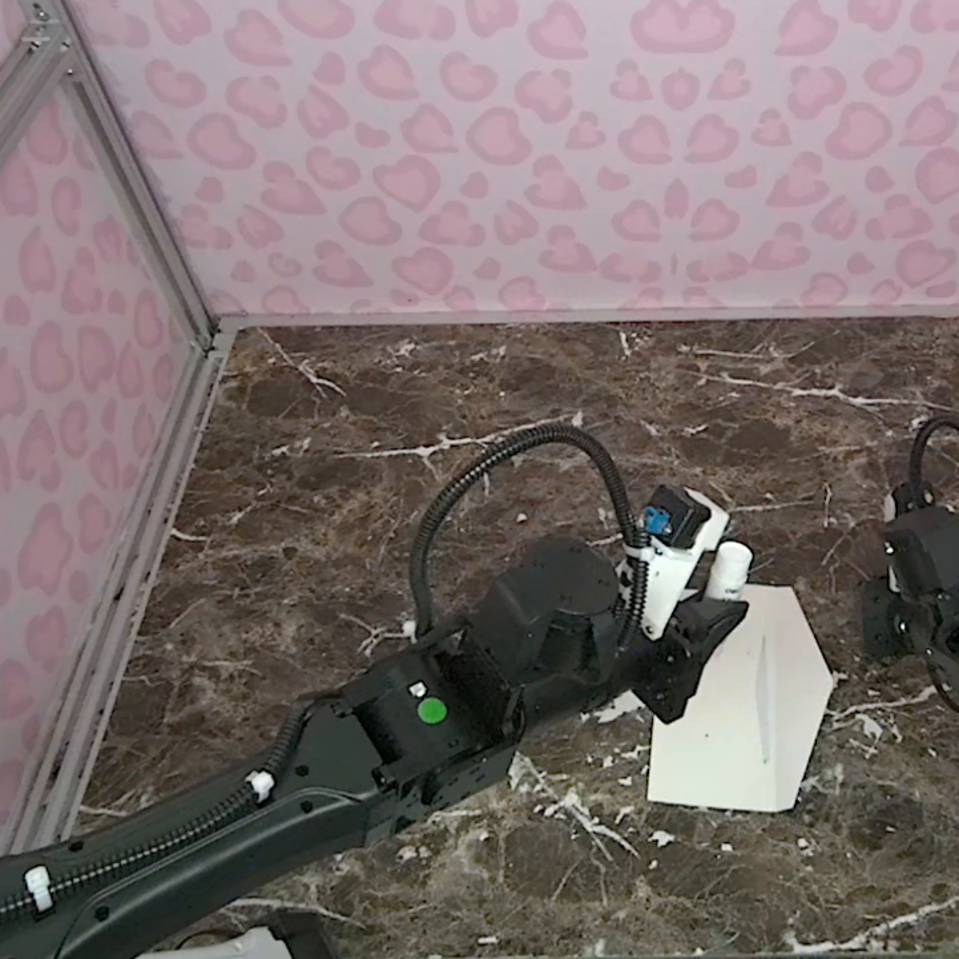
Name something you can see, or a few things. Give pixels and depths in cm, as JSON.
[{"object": "white glue stick", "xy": [733, 565], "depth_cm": 69.0}, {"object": "cream white envelope", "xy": [745, 733], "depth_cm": 89.5}]
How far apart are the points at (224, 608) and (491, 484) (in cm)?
29.2
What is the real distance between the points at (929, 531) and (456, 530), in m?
0.508
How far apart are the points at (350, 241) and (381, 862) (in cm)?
68.4
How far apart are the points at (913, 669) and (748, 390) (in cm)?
36.8
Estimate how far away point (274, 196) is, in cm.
113.6
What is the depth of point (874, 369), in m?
1.181
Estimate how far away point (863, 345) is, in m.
1.205
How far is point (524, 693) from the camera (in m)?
0.562
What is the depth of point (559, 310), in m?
1.267
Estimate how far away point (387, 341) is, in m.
1.217
